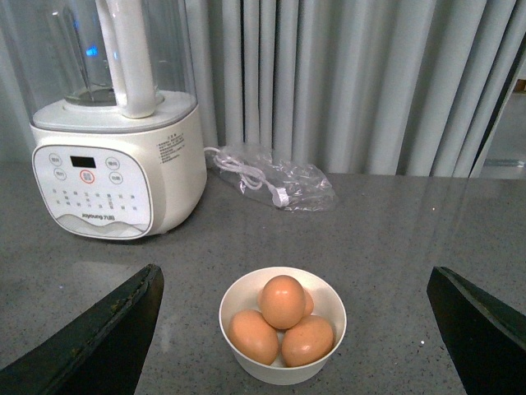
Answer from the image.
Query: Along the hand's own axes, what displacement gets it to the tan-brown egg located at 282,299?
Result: Move the gripper 0.008 m right, 0.144 m down and 0.126 m forward.
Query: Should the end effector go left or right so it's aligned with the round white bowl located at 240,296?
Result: My answer: left.
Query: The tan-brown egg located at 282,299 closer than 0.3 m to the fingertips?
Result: yes
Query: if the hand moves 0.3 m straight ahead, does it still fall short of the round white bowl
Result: no
